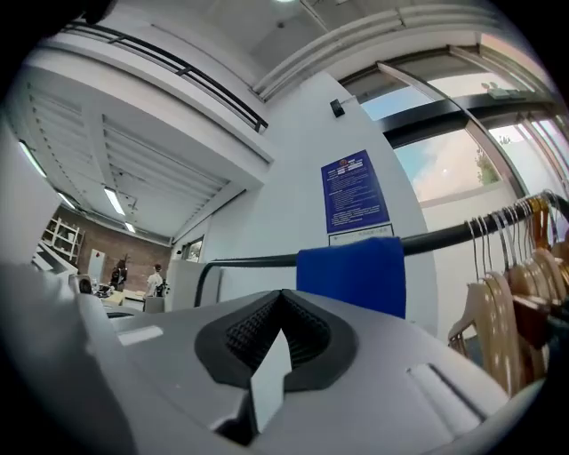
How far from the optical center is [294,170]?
0.98 meters

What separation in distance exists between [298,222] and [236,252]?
0.67 meters

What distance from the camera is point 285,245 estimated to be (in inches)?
31.77

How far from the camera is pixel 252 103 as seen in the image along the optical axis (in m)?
1.71

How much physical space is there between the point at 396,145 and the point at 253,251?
1.44m

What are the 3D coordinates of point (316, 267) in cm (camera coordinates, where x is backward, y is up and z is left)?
(-18.2, -5.7, -4.3)

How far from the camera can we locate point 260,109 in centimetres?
183.4

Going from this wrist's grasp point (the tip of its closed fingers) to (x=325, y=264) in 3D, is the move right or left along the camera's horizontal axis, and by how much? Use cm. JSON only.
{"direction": "right", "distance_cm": 6.1}

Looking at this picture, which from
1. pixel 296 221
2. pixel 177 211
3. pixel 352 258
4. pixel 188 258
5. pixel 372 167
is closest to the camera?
pixel 352 258

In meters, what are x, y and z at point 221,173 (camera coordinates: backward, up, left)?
(-1.126, 0.493, 0.597)

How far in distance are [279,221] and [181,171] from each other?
1.46 meters

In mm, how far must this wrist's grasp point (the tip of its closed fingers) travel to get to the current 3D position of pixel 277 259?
149

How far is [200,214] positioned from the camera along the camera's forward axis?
217.3 cm

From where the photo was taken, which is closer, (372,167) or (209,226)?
(372,167)

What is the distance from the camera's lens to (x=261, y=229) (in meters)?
1.01

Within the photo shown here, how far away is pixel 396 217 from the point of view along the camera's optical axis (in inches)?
17.96

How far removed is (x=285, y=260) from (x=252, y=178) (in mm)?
1093

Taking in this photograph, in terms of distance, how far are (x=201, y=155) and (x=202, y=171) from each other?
1.765 feet

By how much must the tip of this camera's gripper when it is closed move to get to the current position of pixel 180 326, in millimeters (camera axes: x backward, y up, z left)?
(62, 6, 43)

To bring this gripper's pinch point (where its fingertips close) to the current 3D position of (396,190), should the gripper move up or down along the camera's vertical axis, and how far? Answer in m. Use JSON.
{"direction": "up", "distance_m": 0.212}

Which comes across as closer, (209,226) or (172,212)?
(209,226)

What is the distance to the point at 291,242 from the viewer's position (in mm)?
789

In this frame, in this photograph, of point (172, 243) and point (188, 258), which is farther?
point (172, 243)

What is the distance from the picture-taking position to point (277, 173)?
1.12 metres

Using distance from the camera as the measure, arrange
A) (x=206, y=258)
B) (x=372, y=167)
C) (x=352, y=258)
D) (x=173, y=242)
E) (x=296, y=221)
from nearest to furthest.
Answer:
(x=352, y=258), (x=372, y=167), (x=296, y=221), (x=206, y=258), (x=173, y=242)

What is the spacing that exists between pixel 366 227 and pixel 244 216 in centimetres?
105.9

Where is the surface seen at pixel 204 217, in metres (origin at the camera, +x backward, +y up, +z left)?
(-2.045, 0.161, 1.380)
